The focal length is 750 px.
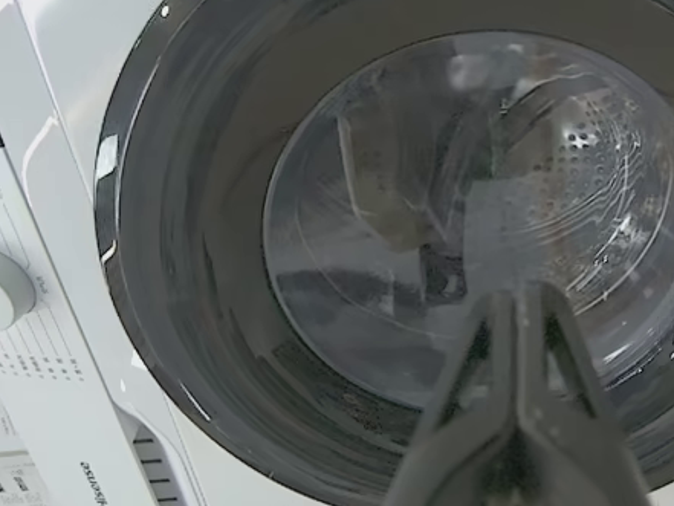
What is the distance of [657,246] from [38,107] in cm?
39.5

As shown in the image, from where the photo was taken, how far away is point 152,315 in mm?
512

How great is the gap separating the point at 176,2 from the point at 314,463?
0.34m

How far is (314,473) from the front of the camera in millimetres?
584

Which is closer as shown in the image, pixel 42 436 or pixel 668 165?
pixel 668 165

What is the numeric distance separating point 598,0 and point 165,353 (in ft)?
1.15

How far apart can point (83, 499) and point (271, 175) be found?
1.190 feet

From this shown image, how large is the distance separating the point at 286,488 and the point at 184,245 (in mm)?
251

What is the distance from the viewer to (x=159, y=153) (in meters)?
0.45

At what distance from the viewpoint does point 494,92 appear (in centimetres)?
44.8

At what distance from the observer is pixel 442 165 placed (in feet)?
1.59

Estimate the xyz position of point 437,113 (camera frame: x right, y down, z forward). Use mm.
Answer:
(63, -86, 462)

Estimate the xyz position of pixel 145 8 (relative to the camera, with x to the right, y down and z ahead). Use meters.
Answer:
(-0.100, -0.131, 0.421)

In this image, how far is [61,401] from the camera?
0.62 metres

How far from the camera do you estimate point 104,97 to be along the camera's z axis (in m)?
0.46

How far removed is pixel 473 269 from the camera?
20.77 inches

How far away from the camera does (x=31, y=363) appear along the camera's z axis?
604 millimetres

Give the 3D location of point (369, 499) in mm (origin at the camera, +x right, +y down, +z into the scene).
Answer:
(27, 184, 587)

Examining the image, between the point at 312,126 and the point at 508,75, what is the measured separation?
0.12 metres

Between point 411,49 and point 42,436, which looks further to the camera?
point 42,436
